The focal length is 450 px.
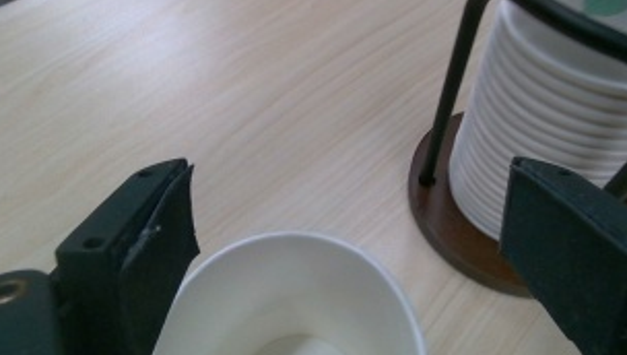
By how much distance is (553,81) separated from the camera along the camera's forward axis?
135mm

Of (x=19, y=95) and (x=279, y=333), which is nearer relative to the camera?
(x=279, y=333)

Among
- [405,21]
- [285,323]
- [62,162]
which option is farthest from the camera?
[405,21]

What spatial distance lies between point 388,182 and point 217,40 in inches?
6.32

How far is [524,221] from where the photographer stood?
9.2 centimetres

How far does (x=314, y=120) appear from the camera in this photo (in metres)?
0.265

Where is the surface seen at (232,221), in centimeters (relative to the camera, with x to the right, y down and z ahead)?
(-4.1, 2.2, 22.6)

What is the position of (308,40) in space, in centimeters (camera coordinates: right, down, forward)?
(-0.4, -9.5, 30.7)

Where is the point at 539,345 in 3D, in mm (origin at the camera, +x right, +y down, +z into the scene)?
(95, 71, 193)

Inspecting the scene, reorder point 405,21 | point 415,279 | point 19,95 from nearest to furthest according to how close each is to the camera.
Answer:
point 415,279 → point 19,95 → point 405,21

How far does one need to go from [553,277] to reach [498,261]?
12.6 centimetres

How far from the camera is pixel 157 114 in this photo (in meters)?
0.268

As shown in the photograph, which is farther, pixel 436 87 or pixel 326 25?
pixel 326 25

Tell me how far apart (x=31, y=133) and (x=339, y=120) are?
183mm

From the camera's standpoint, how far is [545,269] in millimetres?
86

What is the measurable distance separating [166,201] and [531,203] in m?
0.070

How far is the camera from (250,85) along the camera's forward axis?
0.924 ft

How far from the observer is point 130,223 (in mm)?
72

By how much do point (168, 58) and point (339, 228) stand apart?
0.555 ft

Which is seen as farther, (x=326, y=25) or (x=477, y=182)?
(x=326, y=25)

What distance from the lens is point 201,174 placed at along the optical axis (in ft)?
0.799

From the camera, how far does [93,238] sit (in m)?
0.067

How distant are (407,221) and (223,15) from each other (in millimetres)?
206
